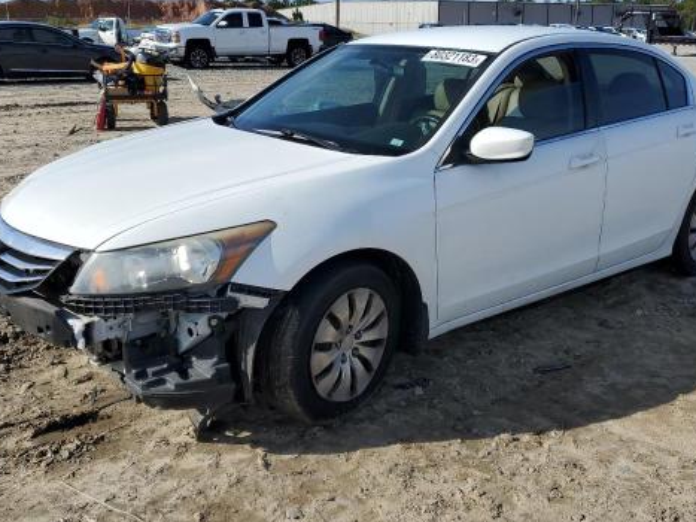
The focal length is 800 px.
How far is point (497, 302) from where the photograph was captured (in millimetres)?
4045

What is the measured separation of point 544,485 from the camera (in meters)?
3.16

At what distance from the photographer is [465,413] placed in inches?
146

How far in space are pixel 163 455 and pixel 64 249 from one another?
37.2 inches

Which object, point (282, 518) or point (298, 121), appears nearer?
point (282, 518)

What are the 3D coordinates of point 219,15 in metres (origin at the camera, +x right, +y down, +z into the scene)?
(-4.07, -7.78, 25.09)

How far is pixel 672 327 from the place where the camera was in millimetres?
4703

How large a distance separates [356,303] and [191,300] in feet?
2.47

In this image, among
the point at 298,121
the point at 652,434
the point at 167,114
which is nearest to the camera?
the point at 652,434

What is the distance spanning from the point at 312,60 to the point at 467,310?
80.9 inches

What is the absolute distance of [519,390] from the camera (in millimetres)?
3931

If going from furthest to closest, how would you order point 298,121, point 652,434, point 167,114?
point 167,114, point 298,121, point 652,434

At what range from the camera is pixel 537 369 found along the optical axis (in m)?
4.14

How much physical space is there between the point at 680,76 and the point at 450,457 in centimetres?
325

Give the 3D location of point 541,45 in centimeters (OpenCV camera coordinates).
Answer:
(105, -116, 424)

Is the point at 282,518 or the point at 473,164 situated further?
the point at 473,164

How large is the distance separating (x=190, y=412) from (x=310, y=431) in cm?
53

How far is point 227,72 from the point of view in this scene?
23620mm

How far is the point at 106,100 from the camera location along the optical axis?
11.3m

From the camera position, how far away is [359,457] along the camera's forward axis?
11.0ft

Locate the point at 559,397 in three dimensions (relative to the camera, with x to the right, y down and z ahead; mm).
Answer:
(1028, 661, 3872)

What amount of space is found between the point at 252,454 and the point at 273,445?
0.35ft
